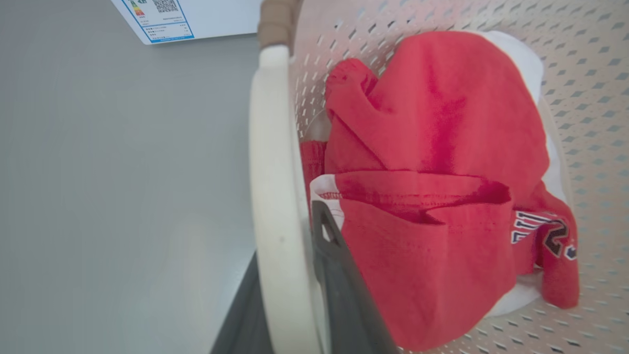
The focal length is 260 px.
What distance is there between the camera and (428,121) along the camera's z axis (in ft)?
0.536

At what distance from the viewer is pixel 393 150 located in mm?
146

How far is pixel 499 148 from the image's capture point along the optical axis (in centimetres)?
16.6

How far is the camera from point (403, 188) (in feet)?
0.473

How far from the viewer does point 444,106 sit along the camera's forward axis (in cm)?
16.3

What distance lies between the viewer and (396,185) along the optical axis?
144 mm

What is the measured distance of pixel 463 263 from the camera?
0.479 feet

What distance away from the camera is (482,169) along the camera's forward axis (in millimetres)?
164

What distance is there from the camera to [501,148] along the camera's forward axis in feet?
0.543
